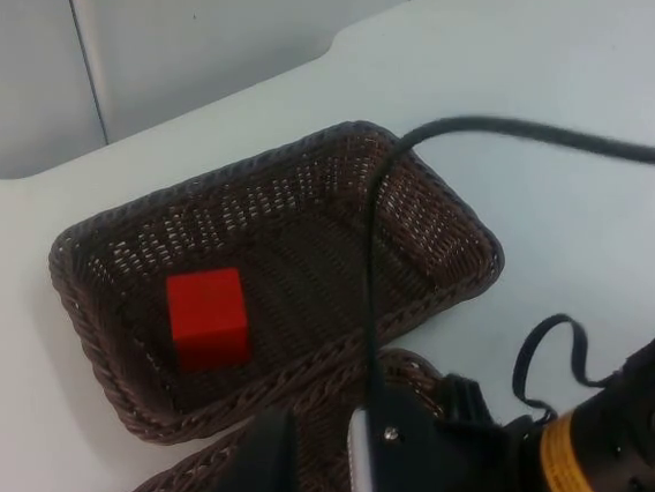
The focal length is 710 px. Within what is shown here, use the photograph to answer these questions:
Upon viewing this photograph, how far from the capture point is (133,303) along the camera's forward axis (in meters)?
0.534

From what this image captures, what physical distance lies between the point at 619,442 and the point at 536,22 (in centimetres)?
68.8

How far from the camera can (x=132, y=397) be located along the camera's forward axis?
42.1 centimetres

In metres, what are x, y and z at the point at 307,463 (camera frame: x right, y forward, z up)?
(-0.013, 0.455, -0.141)

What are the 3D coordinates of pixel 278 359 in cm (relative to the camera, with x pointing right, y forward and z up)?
(-3.5, 50.8, -8.2)

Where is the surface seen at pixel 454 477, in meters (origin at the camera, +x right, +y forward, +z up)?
(0.054, 0.298, -0.097)

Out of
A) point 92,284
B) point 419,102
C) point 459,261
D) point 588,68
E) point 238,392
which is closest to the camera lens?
point 238,392

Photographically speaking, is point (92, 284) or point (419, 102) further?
point (419, 102)

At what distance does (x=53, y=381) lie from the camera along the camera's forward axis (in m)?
0.503

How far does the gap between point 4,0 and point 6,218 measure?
17.4 centimetres

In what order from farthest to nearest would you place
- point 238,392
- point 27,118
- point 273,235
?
1. point 27,118
2. point 273,235
3. point 238,392

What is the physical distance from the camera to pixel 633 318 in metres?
0.568

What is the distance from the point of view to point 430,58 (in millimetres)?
780

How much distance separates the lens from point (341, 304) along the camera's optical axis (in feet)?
1.785

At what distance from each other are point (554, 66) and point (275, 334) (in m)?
0.464

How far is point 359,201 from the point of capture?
2.000 feet

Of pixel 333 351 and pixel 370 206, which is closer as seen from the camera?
pixel 333 351

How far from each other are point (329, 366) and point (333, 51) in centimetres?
43.8

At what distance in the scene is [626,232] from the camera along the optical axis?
62.7 cm

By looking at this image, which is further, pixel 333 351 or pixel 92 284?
pixel 92 284

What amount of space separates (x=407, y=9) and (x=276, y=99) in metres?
0.227

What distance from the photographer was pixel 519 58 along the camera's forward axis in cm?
78.7

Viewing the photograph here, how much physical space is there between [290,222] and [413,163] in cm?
11.3
